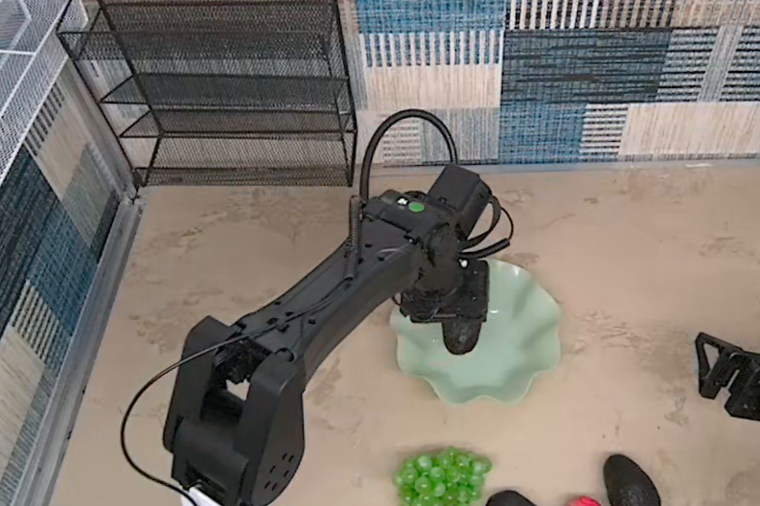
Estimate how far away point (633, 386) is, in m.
0.995
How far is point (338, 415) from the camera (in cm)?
95.4
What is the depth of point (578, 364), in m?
0.990
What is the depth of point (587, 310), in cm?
105.1
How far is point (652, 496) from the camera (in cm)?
83.7
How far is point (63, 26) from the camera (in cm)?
87.8
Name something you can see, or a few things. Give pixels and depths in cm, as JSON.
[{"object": "black wire shelf rack", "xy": [239, 76], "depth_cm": 112.3}]
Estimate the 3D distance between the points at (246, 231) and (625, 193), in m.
0.620
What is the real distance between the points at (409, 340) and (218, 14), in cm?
54.1
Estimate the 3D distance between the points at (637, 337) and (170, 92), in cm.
80.3
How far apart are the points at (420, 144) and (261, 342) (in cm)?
73.6
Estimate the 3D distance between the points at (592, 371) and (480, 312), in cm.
25.9
